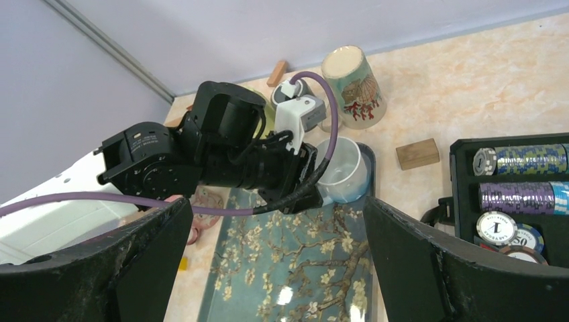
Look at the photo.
Would a line sliding down from the top of the photo reach the white cup before the teal shell-patterned mug?

no

Nudging the white cup sideways with fingers on its left side in the camera's view: away from the gripper or toward the gripper?

away from the gripper

